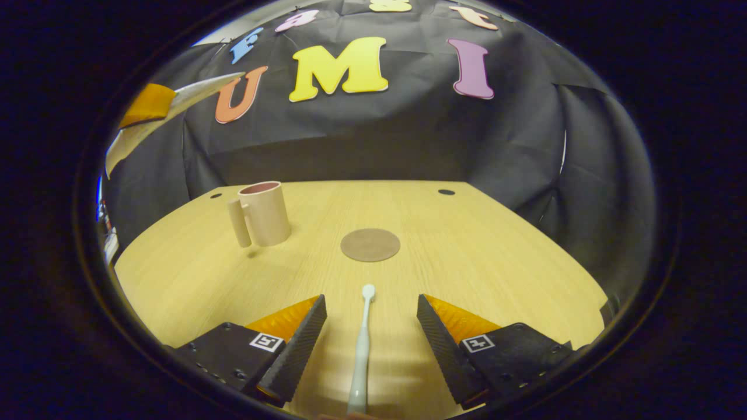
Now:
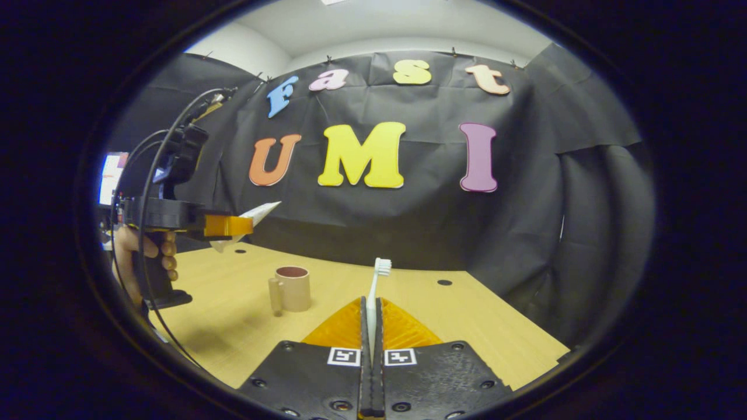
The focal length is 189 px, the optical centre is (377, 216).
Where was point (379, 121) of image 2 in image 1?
[355, 38]
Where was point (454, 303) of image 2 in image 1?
[463, 213]
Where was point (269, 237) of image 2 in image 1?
[243, 171]
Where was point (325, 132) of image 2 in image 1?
[295, 55]
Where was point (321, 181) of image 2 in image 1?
[293, 97]
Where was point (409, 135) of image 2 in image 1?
[390, 46]
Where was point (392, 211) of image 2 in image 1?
[377, 116]
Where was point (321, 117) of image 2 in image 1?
[289, 47]
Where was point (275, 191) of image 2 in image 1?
[243, 122]
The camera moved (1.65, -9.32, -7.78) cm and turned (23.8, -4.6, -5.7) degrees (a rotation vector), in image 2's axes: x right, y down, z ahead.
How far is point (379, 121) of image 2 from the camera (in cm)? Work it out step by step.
Match in image 1: (355, 38)
Lens distortion: too large to triangulate
Depth ≈ 71.8 cm
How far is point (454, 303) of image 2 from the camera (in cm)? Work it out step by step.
Match in image 1: (463, 213)
Lens distortion: too large to triangulate
Depth ≈ 42.7 cm
